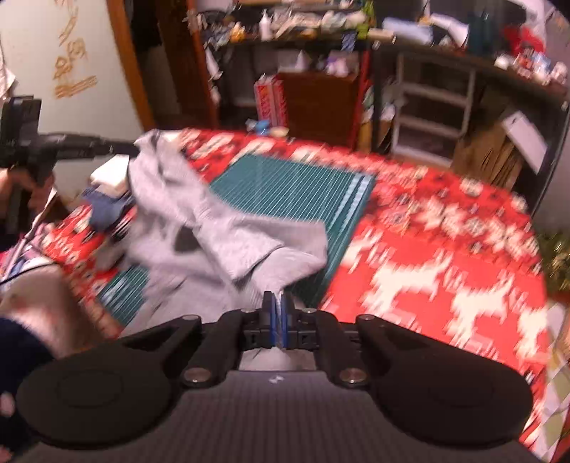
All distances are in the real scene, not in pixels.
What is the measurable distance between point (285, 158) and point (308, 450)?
555mm

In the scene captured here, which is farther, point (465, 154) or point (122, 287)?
point (465, 154)

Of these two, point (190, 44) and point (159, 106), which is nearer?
point (190, 44)

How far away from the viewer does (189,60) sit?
5.737 feet

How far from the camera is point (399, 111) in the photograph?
53.05 inches

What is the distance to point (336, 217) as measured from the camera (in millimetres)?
403

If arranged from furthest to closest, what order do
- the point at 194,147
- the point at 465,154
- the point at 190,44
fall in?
the point at 190,44 → the point at 465,154 → the point at 194,147

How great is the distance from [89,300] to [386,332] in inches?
16.73

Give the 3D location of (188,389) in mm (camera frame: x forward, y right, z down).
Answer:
(49, -19, 35)

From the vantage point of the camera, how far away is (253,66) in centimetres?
189.6

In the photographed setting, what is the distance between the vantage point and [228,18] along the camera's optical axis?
55.29 inches

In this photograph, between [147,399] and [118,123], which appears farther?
[118,123]

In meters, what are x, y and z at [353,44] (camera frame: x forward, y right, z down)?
(1.053, 0.403, -0.964)

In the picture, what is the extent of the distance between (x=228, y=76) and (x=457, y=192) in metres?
2.26

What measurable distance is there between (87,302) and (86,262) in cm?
9.7

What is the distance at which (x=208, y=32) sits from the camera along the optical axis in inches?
56.17

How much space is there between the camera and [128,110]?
1.33 meters

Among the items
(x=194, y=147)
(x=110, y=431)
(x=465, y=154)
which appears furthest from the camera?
(x=465, y=154)

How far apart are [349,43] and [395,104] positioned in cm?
43.2

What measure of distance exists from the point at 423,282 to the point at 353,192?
0.672 ft

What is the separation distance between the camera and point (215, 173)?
0.54 m

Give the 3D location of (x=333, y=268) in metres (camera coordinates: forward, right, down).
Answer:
(0.335, 0.076, 0.046)

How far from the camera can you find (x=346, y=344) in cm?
6.9
